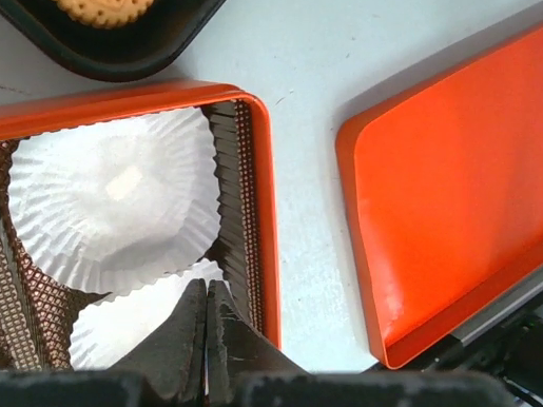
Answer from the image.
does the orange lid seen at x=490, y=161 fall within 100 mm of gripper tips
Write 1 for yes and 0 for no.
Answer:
0
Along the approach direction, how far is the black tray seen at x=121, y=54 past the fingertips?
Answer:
About 3.5 in.
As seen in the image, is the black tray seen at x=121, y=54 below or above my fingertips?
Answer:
The black tray seen at x=121, y=54 appears above the fingertips in the image.
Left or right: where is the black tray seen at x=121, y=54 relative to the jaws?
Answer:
For the black tray seen at x=121, y=54, it's left.
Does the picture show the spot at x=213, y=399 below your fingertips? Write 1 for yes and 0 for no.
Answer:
1.
